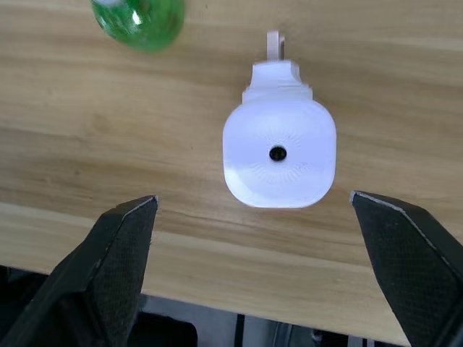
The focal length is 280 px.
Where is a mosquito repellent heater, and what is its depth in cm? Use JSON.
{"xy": [280, 134], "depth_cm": 12.5}
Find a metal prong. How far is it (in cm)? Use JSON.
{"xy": [275, 40], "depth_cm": 15.6}
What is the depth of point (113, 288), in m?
0.07
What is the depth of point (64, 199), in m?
0.21
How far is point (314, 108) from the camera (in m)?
0.12
